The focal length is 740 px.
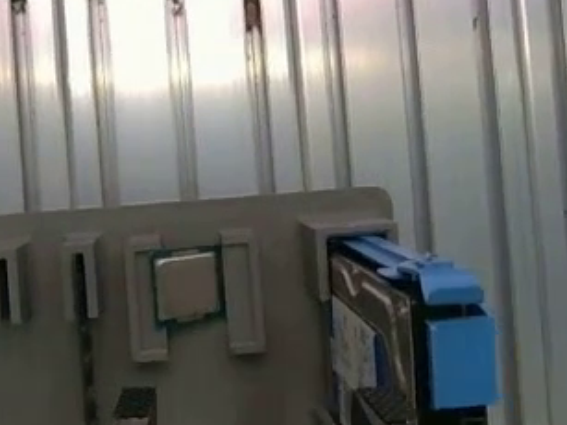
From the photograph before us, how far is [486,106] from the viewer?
396 mm

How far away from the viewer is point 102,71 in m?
0.369

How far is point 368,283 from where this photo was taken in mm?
277

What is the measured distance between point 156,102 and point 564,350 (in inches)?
9.79

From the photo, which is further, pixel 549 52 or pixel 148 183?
pixel 549 52

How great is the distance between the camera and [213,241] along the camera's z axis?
14.44 inches

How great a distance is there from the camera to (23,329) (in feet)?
1.178

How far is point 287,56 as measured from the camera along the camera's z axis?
0.376 m

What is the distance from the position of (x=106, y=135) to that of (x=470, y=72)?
193 millimetres

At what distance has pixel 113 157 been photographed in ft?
1.208

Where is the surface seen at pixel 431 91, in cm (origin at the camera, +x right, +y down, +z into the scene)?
(7.7, -6.4, 38.8)

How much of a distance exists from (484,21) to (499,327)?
0.530 ft

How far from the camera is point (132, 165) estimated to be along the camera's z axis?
0.369m

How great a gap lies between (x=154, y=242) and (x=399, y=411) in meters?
0.228

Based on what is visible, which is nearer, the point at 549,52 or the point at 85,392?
the point at 85,392

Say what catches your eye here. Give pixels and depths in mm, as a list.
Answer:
- square chip (181,283): 358 mm
- disk (407,331): 235 mm

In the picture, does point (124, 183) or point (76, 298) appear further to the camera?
point (124, 183)

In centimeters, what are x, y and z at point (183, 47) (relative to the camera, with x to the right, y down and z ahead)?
(-5.2, -8.6, 37.3)
